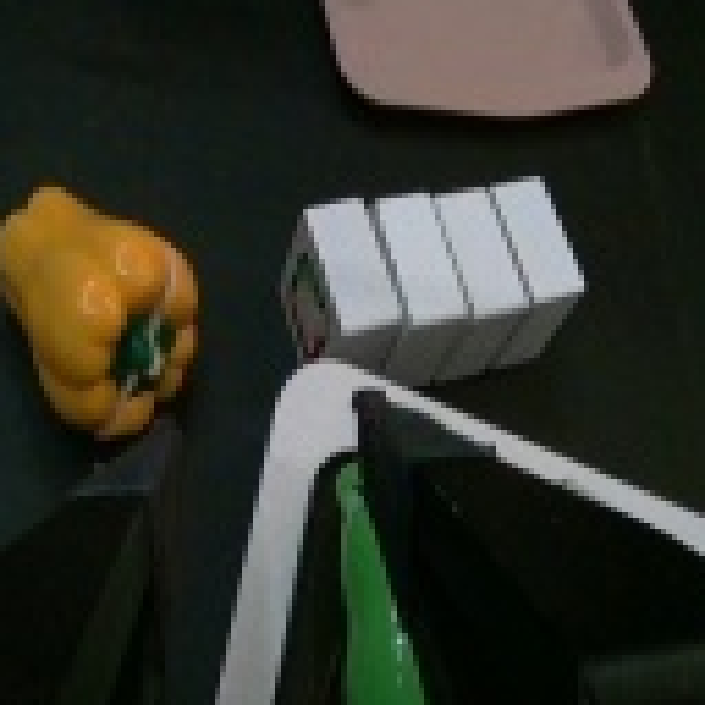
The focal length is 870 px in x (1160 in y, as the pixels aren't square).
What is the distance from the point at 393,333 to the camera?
300 millimetres

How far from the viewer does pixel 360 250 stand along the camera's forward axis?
0.30m

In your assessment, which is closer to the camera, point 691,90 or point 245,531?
point 245,531

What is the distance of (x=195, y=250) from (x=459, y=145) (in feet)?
0.43

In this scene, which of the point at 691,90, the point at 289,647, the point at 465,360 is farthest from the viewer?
the point at 691,90

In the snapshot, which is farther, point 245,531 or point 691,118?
point 691,118

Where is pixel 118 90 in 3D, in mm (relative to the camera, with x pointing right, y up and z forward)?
(-99, 83, 353)

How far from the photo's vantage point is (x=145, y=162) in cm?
34.5

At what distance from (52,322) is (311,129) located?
0.15 metres

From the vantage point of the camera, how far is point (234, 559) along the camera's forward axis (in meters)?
0.30

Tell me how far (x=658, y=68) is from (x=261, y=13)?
0.20 meters

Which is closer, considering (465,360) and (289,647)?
(289,647)

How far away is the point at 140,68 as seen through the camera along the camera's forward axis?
0.36 m

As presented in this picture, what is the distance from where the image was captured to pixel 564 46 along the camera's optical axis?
0.44 m

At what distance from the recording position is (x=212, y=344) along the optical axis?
12.75 inches

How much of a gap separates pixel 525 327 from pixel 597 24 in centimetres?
17.9

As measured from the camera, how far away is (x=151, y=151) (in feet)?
1.14

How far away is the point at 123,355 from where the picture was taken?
0.27 metres

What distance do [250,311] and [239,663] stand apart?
0.394 ft

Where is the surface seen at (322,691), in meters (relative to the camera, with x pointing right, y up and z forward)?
(-0.009, -0.071, 0.246)

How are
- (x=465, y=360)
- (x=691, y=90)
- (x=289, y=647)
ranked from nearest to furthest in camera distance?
(x=289, y=647)
(x=465, y=360)
(x=691, y=90)

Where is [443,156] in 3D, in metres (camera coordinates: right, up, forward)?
(0.040, 0.066, 0.389)

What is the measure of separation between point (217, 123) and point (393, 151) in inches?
3.08
